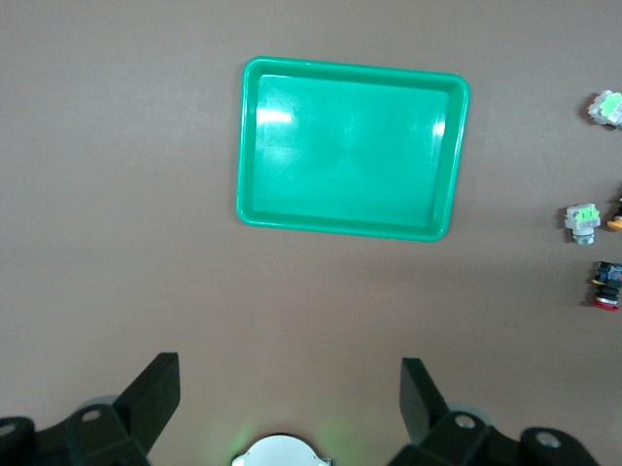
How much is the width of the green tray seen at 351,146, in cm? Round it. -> 34 centimetres.
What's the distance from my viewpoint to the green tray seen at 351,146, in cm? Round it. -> 60 centimetres.
